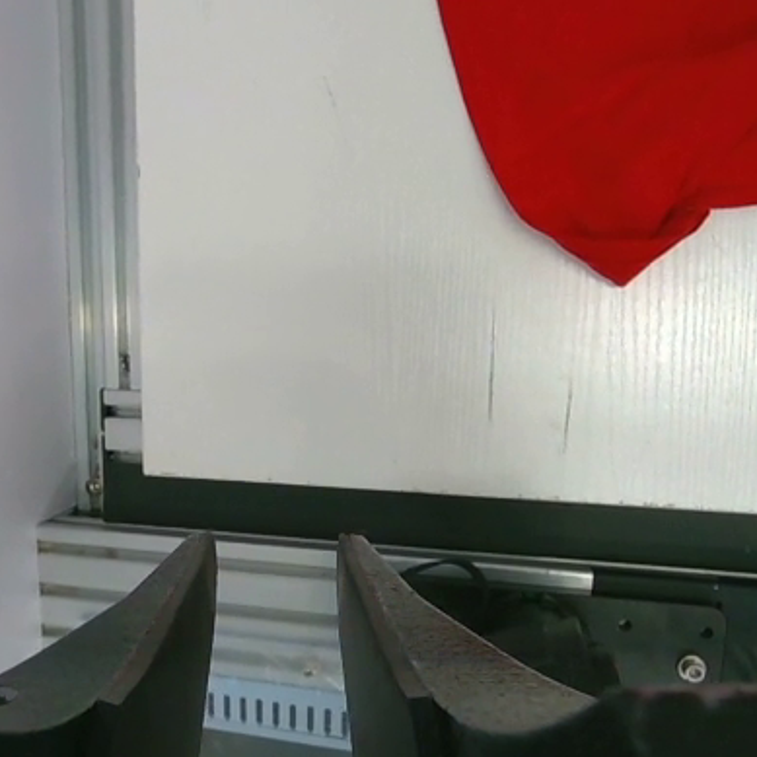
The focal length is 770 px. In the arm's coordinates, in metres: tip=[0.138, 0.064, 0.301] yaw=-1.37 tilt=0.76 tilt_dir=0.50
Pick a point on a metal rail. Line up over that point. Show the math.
Metal rail: pixel (277, 567)
Where the gripper would land: (419, 406)
Gap right in the image: about -0.084 m
Gap up in the image: about -0.101 m
Image right, in the arm's axes = (cos(yaw), sin(yaw)) = (cos(-1.37), sin(-1.37)) = (0.199, -0.980)
Image up, in the arm's axes = (-sin(yaw), cos(yaw)) = (0.980, 0.199)
Move = gap right * image right + gap up * image up = -0.084 * (0.199, -0.980) + (-0.101) * (0.980, 0.199) = (-0.116, 0.062) m
Goal = tip + move = (0.138, 0.064) + (-0.116, 0.062) = (0.022, 0.126) m
Length of the move = sqrt((-0.116)^2 + 0.062^2) = 0.132 m
Lined up before the move (within 0.02 m)? 0.132 >= 0.02, so no
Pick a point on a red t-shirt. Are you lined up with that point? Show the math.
Red t-shirt: pixel (647, 119)
Where the gripper would land: (419, 406)
Gap right in the image: about 0.107 m
Gap up in the image: about 0.145 m
Image right, in the arm's axes = (cos(yaw), sin(yaw)) = (cos(-1.37), sin(-1.37)) = (0.199, -0.980)
Image up, in the arm's axes = (-sin(yaw), cos(yaw)) = (0.980, 0.199)
Move = gap right * image right + gap up * image up = 0.107 * (0.199, -0.980) + 0.145 * (0.980, 0.199) = (0.163, -0.076) m
Goal = tip + move = (0.138, 0.064) + (0.163, -0.076) = (0.301, -0.012) m
Length of the move = sqrt(0.163^2 + (-0.076)^2) = 0.180 m
Lined up (within 0.02 m)? 0.180 >= 0.02, so no
